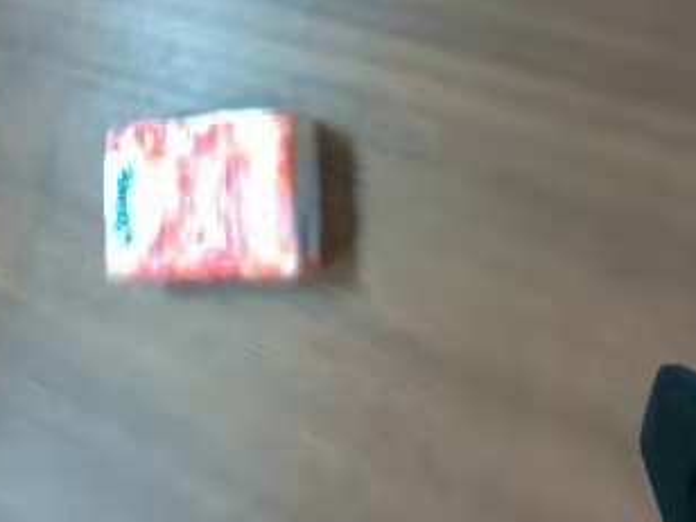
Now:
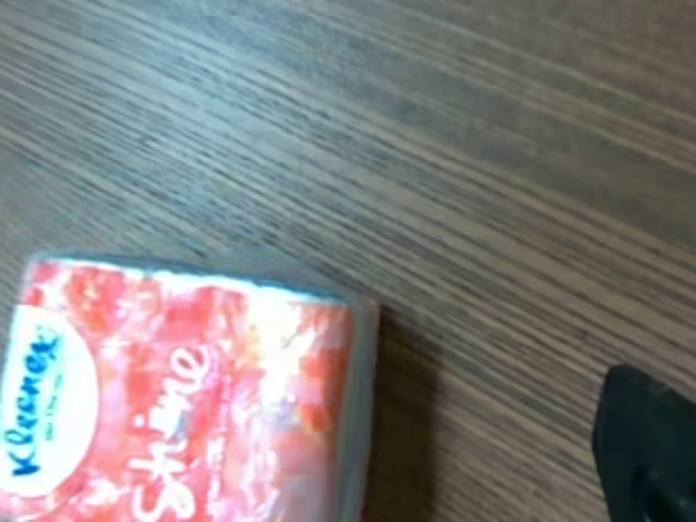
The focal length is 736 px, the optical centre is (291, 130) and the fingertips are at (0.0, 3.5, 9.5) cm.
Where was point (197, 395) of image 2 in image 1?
[217, 179]
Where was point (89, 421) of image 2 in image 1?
[159, 208]
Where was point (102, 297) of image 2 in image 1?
[155, 138]
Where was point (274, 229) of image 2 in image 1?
[250, 94]
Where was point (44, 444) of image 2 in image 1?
[135, 225]
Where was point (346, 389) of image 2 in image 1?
[299, 160]
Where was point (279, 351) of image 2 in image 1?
[258, 143]
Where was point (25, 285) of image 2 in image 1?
[108, 142]
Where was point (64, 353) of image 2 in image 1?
[138, 176]
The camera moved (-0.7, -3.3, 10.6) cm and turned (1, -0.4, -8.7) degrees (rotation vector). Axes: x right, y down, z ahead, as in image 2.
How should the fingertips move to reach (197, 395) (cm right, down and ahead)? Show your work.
Match in image 1: (217, 179)
Lens distortion: small
With the camera's turn undone = (217, 179) rotated by (-1, 0.4, 8.7) degrees = (215, 180)
Parallax in y = 180 - 395 = -215 px
Pixels from centre = 180 - 130 = 50 px
Depth = (focal length * move down - pixels from centre * move ahead) / parallax = (736 * (-3.3) - 50 * 10.6) / (-215) = (-2428.8 - 530) / (-215) = -2958.8 / (-215) = 13.8 cm
Right of the camera = (x - centre x) * depth / focal length = (197 - 291) * 13.8 / 736 = -1.8 cm
Down from the camera = (y - centre y) * depth / focal length = (395 - 130) * 13.8 / 736 = 5.0 cm
Offset = (right, down, depth) - fingertips = (-1.8, 5.0, 13.8) - (0.0, 3.5, 9.5) = (-1.8, 1.5, 4.3) cm
Would closing now pinch that exact spot? no
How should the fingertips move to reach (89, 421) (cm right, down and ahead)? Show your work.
Match in image 1: (159, 208)
Lens distortion: small
With the camera's turn undone = (159, 208) rotated by (-1, 0.4, 8.7) degrees = (153, 200)
Parallax in y = 200 - 421 = -221 px
Pixels from centre = 200 - 130 = 70 px
Depth = (focal length * move down - pixels from centre * move ahead) / parallax = (736 * (-3.3) - 70 * 10.6) / (-221) = (-2428.8 - 742) / (-221) = -3170.8 / (-221) = 14.3 cm
Right of the camera = (x - centre x) * depth / focal length = (89 - 291) * 14.3 / 736 = -3.9 cm
Down from the camera = (y - centre y) * depth / focal length = (421 - 130) * 14.3 / 736 = 5.7 cm
Offset = (right, down, depth) - fingertips = (-3.9, 5.7, 14.3) - (0.0, 3.5, 9.5) = (-3.9, 2.2, 4.8) cm
Would closing now pinch that exact spot? no
